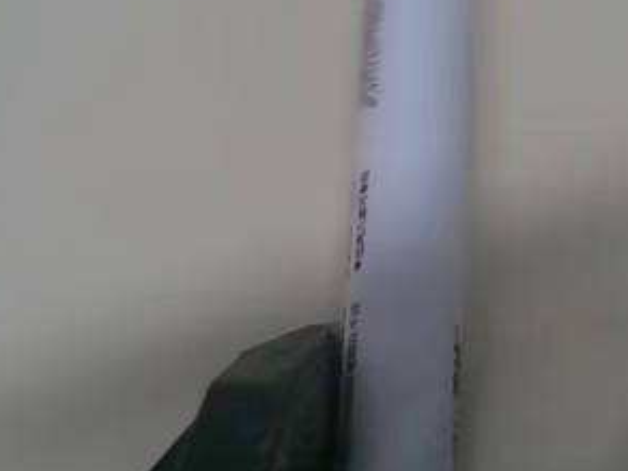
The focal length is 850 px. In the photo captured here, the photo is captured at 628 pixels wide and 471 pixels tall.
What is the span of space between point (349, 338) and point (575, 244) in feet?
0.108

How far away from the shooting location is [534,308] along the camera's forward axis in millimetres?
106

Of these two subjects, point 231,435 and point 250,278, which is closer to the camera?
point 231,435

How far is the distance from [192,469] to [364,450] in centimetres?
2.8

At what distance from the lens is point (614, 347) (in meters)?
0.102

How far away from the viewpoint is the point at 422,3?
11.1 cm

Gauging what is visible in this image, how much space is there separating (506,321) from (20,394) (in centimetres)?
6.3

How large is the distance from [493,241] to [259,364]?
0.039 m

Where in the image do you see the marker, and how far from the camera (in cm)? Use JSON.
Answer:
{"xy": [407, 274], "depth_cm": 9.9}

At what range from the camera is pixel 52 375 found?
116 mm

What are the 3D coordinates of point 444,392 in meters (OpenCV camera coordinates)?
(0.015, 0.018, 0.097)

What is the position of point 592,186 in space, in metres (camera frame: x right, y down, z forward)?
(0.038, -0.007, 0.112)

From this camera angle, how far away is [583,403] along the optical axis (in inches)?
3.91

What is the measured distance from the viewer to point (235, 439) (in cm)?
7.3

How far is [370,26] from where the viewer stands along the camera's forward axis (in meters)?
0.114

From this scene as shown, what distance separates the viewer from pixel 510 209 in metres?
0.113

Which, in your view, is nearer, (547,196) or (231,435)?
(231,435)
